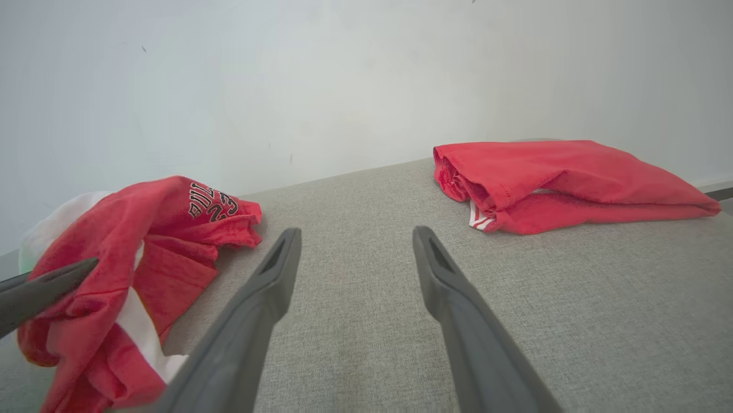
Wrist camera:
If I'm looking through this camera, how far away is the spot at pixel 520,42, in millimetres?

485 mm

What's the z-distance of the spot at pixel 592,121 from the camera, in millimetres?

562 mm

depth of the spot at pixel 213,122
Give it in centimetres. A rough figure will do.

53 cm

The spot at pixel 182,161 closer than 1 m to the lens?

yes

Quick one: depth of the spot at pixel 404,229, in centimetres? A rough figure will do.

27 cm

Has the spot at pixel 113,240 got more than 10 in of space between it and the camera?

no

